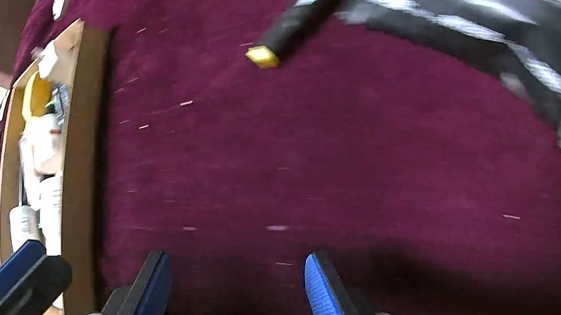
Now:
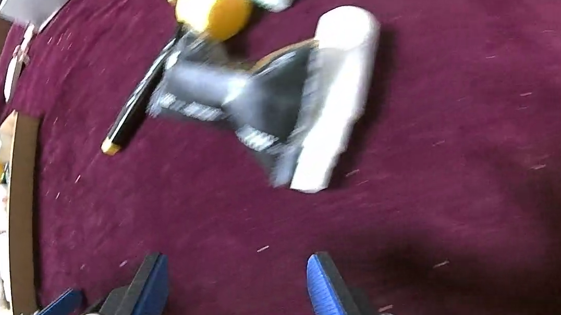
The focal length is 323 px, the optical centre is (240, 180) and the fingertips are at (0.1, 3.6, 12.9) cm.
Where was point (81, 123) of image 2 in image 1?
[192, 31]
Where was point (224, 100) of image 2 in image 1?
[516, 19]
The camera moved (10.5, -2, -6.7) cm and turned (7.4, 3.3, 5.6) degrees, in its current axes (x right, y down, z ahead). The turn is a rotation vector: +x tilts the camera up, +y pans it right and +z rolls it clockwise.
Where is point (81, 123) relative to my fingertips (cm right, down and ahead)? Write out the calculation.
In image 1: (192, 31)
Lens distortion: too large to triangulate
Estimated depth ≈ 30.5 cm
Right of the camera ≈ -16.7 cm
Down from the camera ≈ -6.0 cm
From the fingertips = (right, down, depth) − fingertips = (-16.7, -6.0, 30.5) − (0.1, 3.6, 12.9) = (-16.8, -9.6, 17.6) cm
Between the fingers? no
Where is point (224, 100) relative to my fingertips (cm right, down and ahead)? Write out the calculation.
In image 1: (516, 19)
Lens distortion: too large to triangulate
Estimated depth ≈ 15.9 cm
Right of the camera = (x − centre x) × depth ÷ focal length = (224 − 240) × 15.9 ÷ 323 = -0.8 cm
Down from the camera = (y − centre y) × depth ÷ focal length = (100 − 180) × 15.9 ÷ 323 = -3.9 cm
From the fingertips = (right, down, depth) − fingertips = (-0.8, -3.9, 15.9) − (0.1, 3.6, 12.9) = (-0.9, -7.5, 3.0) cm
Between the fingers? no
